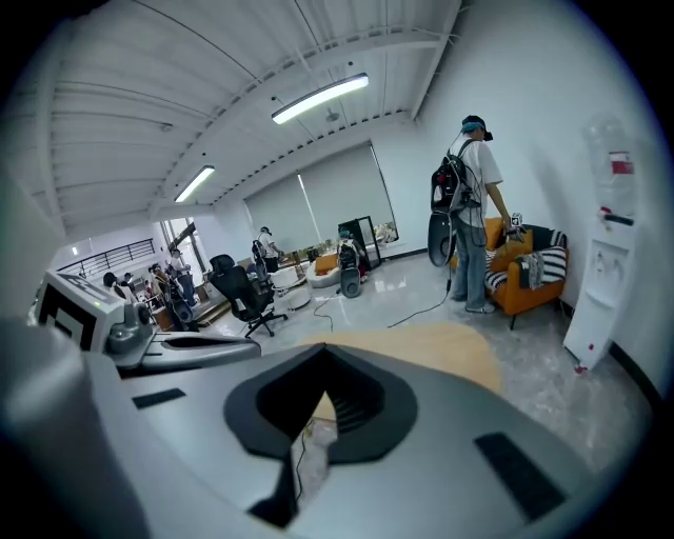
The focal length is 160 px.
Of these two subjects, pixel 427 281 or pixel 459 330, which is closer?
pixel 459 330

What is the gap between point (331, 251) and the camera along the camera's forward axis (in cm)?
373.5

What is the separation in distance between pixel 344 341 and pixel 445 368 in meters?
0.50

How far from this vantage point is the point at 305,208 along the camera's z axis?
3.57 meters

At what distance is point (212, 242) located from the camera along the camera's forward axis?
165.63 inches

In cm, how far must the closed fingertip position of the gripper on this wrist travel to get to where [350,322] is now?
172.5

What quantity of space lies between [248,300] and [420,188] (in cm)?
360.5

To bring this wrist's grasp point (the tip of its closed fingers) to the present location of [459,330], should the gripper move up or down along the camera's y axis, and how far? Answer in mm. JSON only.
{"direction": "down", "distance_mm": 232}

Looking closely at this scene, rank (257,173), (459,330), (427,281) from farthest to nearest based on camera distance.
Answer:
(257,173) → (427,281) → (459,330)

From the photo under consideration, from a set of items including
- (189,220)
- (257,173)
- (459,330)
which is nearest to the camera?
(459,330)

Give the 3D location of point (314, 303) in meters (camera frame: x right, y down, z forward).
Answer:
(-0.228, 0.552, 2.472)

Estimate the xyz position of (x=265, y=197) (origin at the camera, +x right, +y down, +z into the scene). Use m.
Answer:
(-1.593, -1.819, 3.685)

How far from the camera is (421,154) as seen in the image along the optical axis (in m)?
2.53

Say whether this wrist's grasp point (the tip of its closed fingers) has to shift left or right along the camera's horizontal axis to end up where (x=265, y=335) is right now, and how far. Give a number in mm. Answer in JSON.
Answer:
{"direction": "left", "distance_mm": 833}

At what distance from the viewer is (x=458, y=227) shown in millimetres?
1058

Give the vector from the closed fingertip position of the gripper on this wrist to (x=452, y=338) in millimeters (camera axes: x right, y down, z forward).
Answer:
(556, 257, 462)

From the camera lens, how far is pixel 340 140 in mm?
2757

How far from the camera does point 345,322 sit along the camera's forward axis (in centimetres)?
174.4

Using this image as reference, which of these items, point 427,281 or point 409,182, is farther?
point 409,182

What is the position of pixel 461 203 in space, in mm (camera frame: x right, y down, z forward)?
(984, -483, 925)

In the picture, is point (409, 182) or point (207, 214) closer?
point (409, 182)

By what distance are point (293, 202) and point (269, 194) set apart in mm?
714

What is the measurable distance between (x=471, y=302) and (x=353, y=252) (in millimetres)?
1632

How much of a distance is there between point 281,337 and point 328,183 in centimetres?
315.4

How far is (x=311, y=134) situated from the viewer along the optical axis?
2.52 m

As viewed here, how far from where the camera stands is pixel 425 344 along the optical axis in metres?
0.60

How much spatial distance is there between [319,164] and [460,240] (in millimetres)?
3227
